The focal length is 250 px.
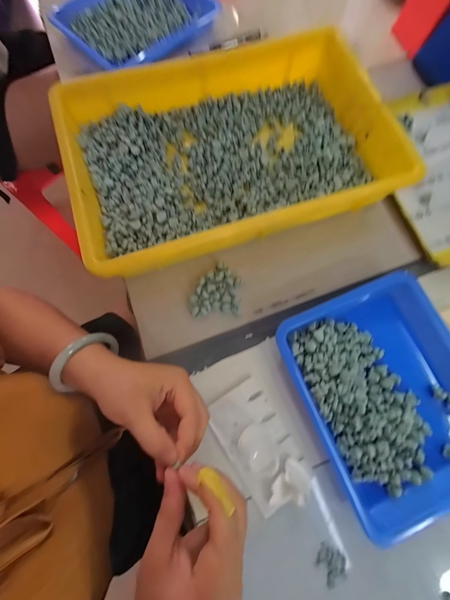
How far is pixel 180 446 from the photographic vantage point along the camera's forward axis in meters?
0.193

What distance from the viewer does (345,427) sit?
0.259 meters

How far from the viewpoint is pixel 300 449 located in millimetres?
259

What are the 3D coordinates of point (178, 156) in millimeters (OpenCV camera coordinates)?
(-62, -190, 318)

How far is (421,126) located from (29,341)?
0.585 meters

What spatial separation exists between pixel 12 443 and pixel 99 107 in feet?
1.206

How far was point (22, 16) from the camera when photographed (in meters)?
0.589

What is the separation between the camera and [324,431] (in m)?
0.261

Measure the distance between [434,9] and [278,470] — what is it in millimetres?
621

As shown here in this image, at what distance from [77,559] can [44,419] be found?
11.3cm

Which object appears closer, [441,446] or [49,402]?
[49,402]

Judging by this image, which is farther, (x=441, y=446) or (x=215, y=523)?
(x=441, y=446)

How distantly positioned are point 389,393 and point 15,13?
43.09 inches

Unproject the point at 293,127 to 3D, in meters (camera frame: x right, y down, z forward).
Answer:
(0.095, -0.238, 0.333)

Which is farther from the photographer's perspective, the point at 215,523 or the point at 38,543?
the point at 38,543

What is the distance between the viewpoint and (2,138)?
0.715 metres

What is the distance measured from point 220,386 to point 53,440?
0.514 feet

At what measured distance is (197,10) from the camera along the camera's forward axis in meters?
0.361

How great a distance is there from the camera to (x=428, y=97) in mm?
350

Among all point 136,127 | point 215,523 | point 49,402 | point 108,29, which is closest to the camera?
point 215,523

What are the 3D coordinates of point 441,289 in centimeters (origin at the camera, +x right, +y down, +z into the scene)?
(26.0, -1.4, 30.0)

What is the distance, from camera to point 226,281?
28.6cm

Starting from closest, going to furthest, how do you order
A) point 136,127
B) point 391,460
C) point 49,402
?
point 49,402, point 391,460, point 136,127
